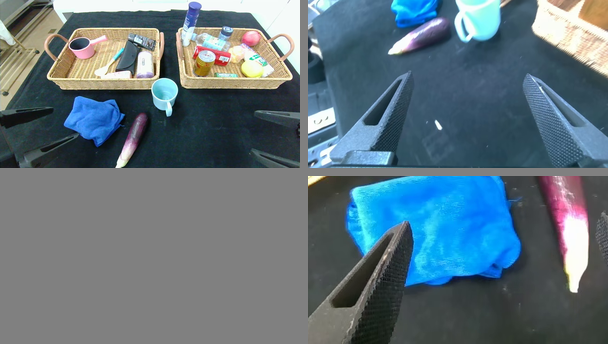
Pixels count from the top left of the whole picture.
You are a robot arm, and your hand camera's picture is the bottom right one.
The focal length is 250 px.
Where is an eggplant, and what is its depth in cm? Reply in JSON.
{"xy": [562, 189], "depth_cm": 26.5}
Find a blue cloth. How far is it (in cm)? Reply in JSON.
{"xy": [435, 229], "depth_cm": 23.2}
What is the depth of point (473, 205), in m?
0.251
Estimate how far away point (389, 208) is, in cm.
21.6
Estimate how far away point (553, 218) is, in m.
0.281
